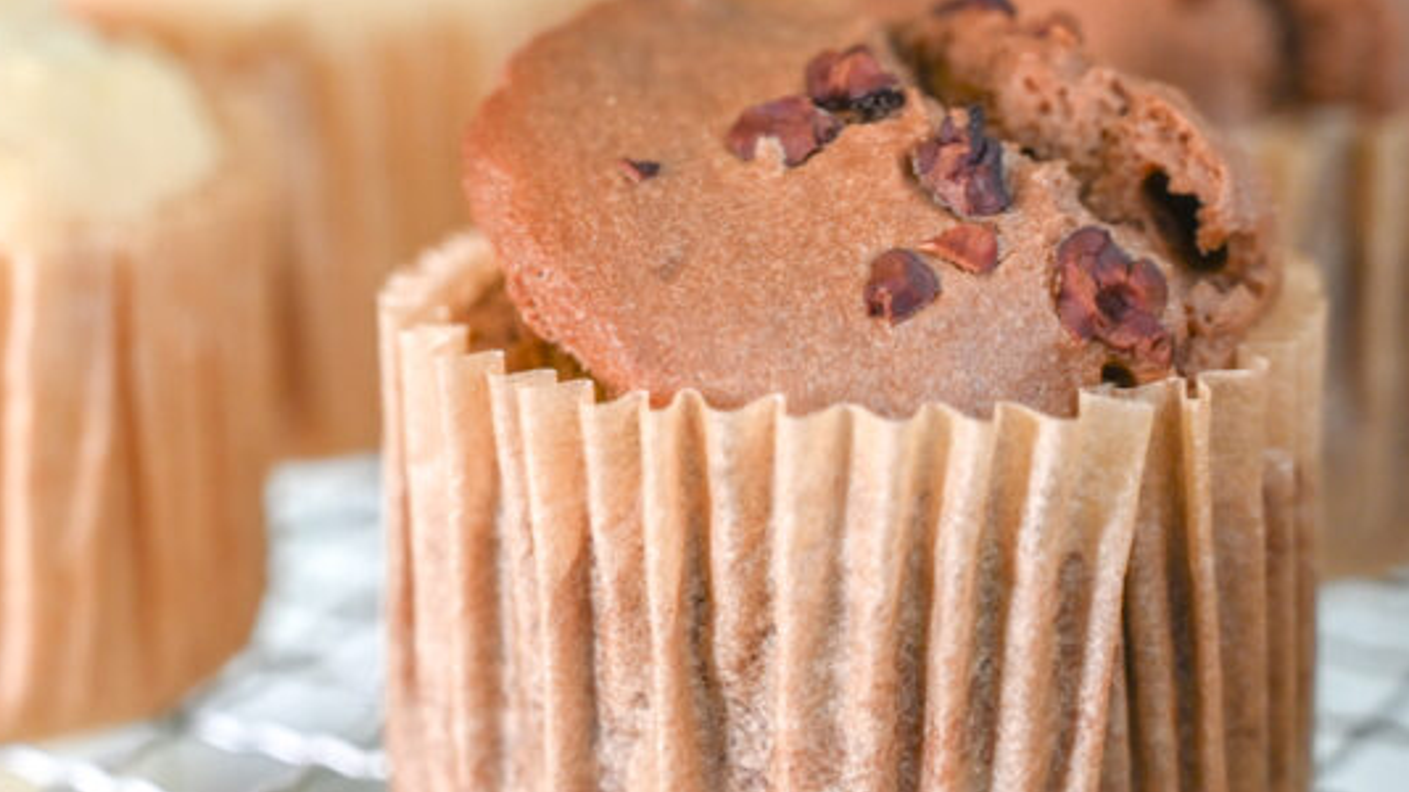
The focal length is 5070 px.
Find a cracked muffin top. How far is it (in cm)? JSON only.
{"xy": [861, 209], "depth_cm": 35.5}
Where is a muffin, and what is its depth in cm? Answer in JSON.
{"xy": [853, 497], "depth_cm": 34.5}
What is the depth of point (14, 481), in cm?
39.9
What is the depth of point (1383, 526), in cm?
42.1
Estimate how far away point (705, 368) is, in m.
0.347
